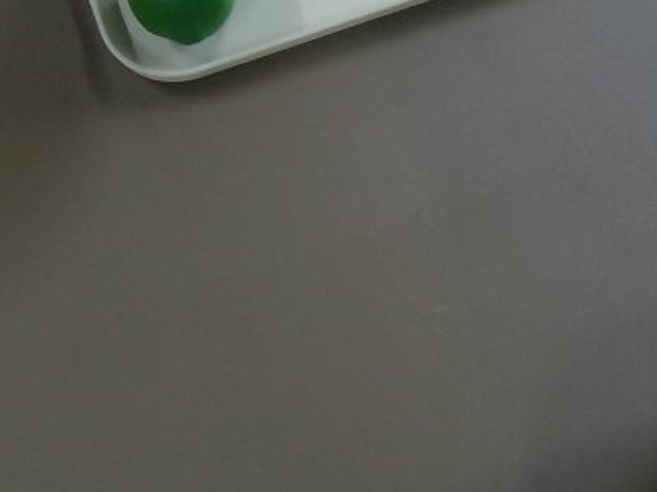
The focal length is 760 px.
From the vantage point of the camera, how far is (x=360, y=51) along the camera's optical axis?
369mm

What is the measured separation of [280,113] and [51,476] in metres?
0.18

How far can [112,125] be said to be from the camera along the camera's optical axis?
355 mm

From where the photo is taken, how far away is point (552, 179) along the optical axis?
35.4 centimetres

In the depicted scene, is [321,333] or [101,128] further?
[101,128]

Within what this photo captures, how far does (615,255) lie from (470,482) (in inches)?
4.82

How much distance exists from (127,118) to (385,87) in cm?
12.1

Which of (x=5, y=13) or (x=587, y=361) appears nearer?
(x=587, y=361)

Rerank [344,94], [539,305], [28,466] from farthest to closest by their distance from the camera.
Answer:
[344,94] > [539,305] > [28,466]

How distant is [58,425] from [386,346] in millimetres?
140

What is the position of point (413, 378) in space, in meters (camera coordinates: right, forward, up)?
(0.037, 0.328, -0.057)

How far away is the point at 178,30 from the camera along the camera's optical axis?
0.34 metres

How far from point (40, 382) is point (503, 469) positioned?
0.648 ft

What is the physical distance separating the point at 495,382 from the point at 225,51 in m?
0.20

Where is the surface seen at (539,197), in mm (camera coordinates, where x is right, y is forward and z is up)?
(98, 352, 23)

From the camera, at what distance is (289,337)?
0.33 metres

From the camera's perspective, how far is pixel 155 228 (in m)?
0.34

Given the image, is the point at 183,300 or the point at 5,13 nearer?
the point at 183,300

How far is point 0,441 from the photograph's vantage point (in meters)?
0.32

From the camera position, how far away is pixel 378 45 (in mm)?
370

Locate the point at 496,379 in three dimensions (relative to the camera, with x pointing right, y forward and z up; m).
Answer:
(0.073, 0.329, -0.058)

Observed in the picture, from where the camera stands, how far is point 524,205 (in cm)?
35.0

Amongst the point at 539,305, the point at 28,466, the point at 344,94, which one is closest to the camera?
the point at 28,466
